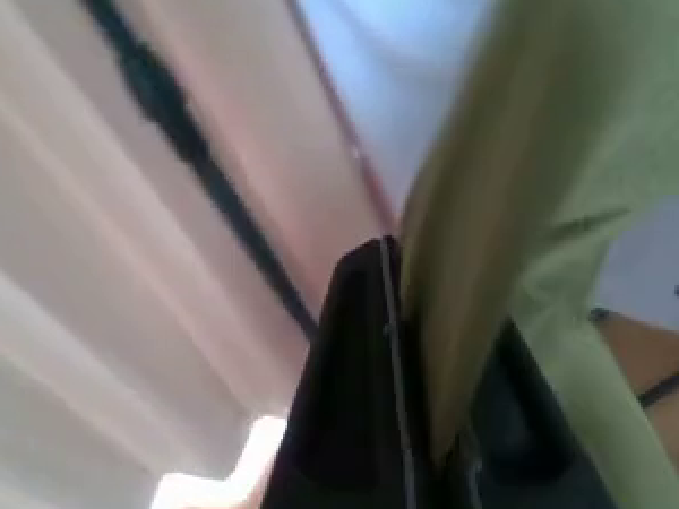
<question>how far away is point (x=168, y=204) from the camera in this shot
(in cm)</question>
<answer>81.2 cm</answer>
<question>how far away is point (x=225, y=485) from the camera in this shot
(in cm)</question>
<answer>125.5 cm</answer>
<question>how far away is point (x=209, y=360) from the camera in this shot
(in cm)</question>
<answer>109.9 cm</answer>
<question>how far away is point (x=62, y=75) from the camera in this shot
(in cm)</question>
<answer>66.6 cm</answer>
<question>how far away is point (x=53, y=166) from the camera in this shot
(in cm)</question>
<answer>77.9 cm</answer>
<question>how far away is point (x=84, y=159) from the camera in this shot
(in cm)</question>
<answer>77.2 cm</answer>
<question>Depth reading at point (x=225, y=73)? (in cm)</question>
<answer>77.0 cm</answer>
